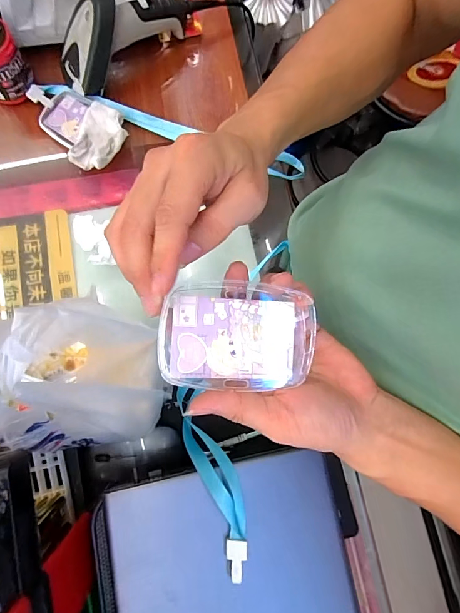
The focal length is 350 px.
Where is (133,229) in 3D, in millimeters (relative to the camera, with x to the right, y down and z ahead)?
(-58, -46, 205)

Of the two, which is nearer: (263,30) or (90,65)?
(90,65)

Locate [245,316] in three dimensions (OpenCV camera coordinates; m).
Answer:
(0.009, 0.007, 0.243)

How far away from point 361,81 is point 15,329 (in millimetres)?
323

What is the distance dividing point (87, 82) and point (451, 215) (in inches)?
17.90

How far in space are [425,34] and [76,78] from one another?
1.293 ft

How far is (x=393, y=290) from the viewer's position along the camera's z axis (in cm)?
25.8

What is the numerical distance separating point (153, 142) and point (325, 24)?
0.875ft

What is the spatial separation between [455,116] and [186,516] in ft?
1.219

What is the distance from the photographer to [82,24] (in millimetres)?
404

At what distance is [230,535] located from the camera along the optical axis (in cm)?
33.8

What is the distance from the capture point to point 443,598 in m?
1.303

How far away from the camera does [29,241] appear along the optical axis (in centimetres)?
46.9

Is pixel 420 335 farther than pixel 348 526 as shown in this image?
No

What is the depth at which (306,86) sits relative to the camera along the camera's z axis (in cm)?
27.7

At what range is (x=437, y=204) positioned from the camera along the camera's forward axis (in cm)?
23.4

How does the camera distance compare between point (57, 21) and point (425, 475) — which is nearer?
point (425, 475)

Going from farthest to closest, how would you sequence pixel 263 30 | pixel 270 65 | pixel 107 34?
1. pixel 270 65
2. pixel 263 30
3. pixel 107 34

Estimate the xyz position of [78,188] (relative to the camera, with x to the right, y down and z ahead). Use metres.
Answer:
(-0.228, -0.177, 0.507)

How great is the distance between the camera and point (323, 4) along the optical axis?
91.8 centimetres

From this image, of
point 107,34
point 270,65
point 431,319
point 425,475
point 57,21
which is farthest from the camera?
point 270,65

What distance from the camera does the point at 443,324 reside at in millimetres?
226

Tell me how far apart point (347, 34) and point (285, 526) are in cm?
43.0
